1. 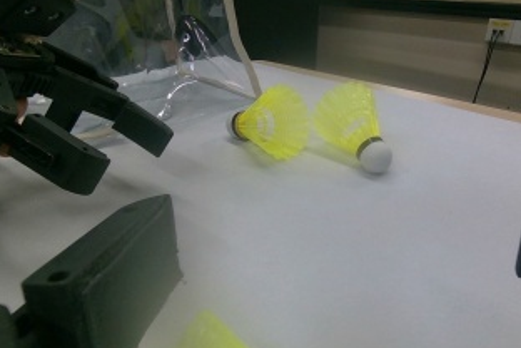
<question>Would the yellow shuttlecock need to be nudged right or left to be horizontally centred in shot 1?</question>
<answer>Left</answer>
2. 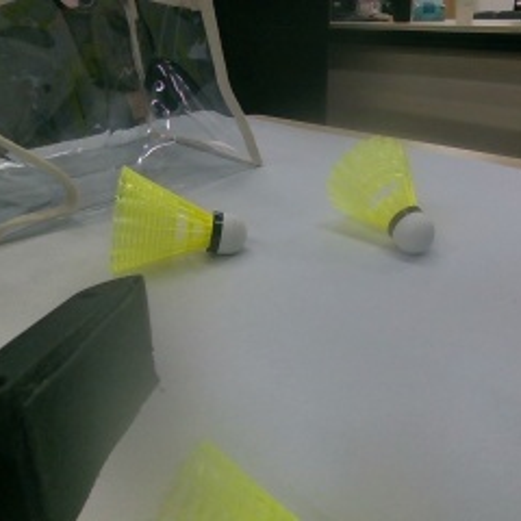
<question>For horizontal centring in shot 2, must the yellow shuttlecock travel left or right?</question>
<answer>Left</answer>
